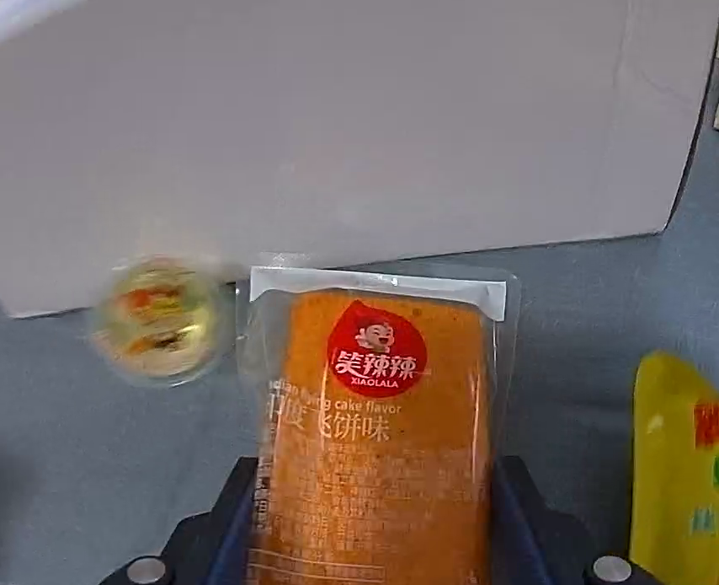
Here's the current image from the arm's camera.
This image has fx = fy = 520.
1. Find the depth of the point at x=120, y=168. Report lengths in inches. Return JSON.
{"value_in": 5.8}
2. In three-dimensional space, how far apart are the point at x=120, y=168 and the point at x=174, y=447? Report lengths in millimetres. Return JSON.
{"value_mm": 89}
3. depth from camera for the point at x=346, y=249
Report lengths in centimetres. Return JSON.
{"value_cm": 18.0}
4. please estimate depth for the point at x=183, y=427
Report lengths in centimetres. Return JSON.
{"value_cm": 15.4}
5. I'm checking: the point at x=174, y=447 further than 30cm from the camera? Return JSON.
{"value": false}
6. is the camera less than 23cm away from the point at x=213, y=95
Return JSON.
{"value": true}
